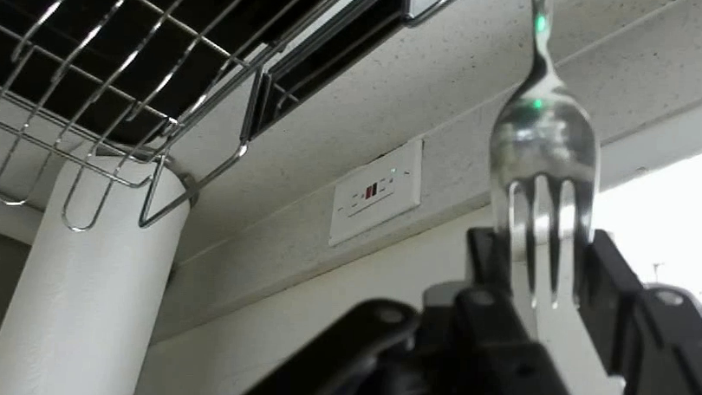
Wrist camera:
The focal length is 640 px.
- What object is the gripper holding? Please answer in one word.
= Fork
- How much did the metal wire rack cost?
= The price of the wire rack cannot be determined from the photo.
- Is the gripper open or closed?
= Closed on an object
- What's the z-distance of the paper towel roll at <74, 311> from the camera in m? Number only.
= 0.604
